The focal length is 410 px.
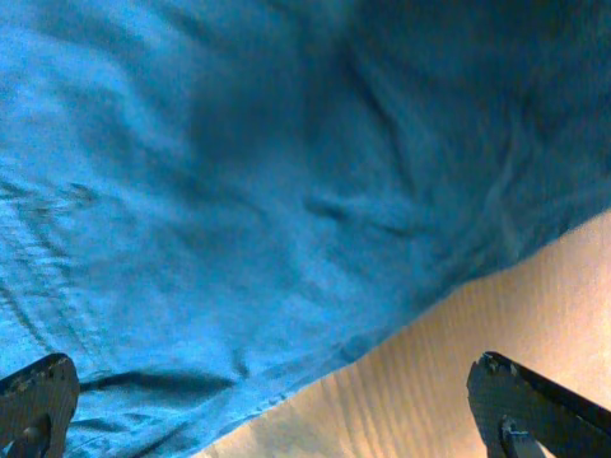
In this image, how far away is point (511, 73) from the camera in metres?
0.168

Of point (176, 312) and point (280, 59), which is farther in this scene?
point (176, 312)

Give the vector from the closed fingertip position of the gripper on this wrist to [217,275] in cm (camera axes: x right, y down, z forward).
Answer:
(-2.8, -1.5, 7.1)

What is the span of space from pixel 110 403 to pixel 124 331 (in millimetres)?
38

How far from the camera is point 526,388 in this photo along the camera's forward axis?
0.081 meters

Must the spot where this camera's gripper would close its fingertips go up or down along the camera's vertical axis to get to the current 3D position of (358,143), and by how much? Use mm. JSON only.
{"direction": "up", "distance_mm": 66}

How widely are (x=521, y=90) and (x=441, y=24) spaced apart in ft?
0.159

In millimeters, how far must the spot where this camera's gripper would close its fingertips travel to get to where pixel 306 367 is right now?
118

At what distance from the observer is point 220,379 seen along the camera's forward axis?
0.192 meters

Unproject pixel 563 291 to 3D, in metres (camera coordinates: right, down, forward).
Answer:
(0.145, 0.036, 0.243)

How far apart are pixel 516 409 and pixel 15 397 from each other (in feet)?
0.304

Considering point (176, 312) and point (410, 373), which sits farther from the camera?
point (410, 373)

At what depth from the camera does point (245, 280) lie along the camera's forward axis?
0.171 meters

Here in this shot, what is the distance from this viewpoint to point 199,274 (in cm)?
16.4

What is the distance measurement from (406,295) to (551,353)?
4.99 inches

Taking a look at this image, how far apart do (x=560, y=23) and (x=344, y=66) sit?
91 millimetres

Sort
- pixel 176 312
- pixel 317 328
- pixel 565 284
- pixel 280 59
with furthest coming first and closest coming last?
1. pixel 565 284
2. pixel 317 328
3. pixel 176 312
4. pixel 280 59

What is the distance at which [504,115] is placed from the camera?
0.175m

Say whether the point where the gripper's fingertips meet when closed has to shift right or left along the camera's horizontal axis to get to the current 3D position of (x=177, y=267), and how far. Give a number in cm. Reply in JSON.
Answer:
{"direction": "left", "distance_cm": 4.3}

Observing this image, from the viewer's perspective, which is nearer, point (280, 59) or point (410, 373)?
point (280, 59)

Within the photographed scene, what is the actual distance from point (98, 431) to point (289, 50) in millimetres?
184

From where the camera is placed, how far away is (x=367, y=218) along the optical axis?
17.4 cm

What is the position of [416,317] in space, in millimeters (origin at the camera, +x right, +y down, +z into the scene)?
(56, 45, 214)

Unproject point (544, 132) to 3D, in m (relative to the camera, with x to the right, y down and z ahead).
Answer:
(0.103, -0.042, 0.186)

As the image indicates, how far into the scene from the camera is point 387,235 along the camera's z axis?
0.595ft

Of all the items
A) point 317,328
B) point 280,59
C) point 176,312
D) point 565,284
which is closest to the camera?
point 280,59

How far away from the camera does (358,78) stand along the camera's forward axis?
5.95 inches
